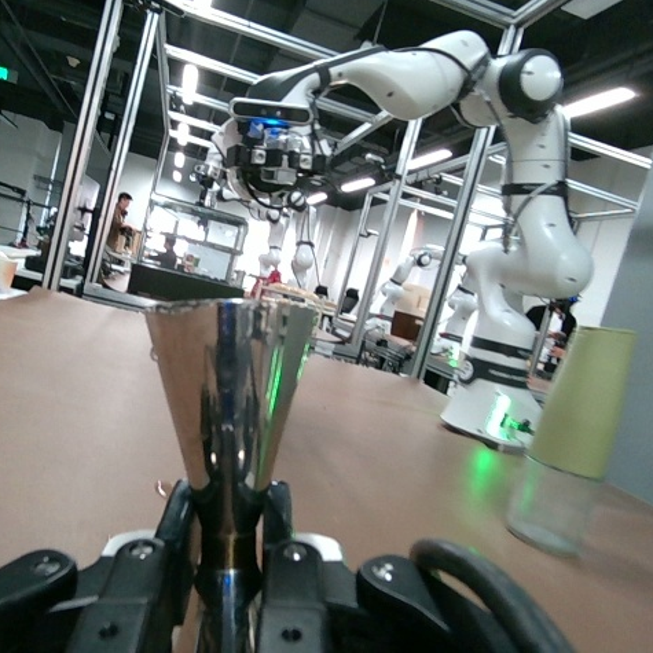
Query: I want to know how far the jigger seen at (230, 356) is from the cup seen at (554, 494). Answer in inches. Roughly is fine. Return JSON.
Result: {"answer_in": 21}
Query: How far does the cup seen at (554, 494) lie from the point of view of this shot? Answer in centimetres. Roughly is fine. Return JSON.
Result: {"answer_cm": 53}
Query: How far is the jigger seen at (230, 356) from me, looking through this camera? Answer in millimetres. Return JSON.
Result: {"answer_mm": 125}
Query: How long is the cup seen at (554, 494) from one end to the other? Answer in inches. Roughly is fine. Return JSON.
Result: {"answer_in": 9}
